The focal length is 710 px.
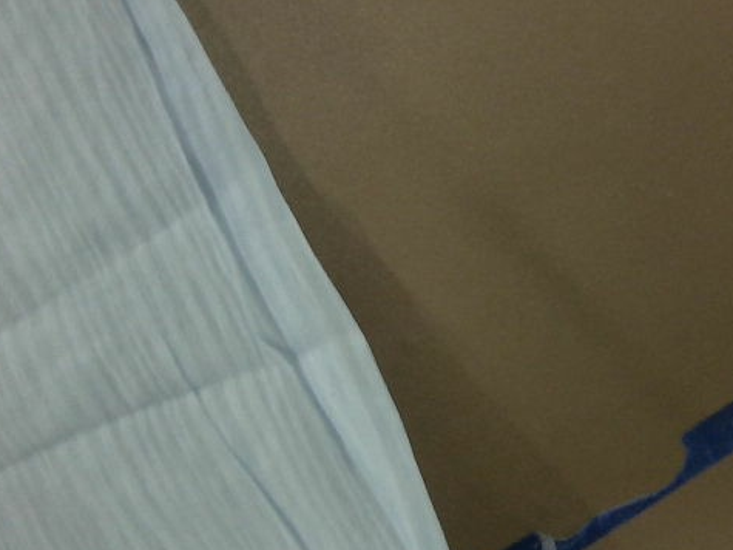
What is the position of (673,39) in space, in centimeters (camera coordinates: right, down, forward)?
(8.0, -6.2, 18.5)

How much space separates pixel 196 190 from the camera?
0.184m

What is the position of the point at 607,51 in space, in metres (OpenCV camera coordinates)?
(0.063, -0.058, 0.185)

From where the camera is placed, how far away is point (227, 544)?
0.557 feet

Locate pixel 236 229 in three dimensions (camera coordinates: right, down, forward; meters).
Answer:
(-0.033, -0.011, 0.182)

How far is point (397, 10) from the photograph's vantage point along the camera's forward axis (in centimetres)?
19.1

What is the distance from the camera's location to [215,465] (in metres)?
0.173

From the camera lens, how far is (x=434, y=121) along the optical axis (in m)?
0.185

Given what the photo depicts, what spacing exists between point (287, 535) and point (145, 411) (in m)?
0.046

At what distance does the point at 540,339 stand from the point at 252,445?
0.247ft

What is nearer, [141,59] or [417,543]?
[417,543]

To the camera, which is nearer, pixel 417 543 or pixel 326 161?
pixel 417 543

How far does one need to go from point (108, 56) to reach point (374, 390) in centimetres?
11.2

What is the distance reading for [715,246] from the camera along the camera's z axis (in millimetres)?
176

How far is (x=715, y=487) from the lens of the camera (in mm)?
167

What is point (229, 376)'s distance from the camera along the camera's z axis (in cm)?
17.6

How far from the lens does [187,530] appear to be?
0.561 ft

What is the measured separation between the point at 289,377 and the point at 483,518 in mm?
58

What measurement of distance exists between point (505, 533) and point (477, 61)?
0.119 metres

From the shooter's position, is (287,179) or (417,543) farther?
(287,179)

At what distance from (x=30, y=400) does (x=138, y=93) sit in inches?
3.23
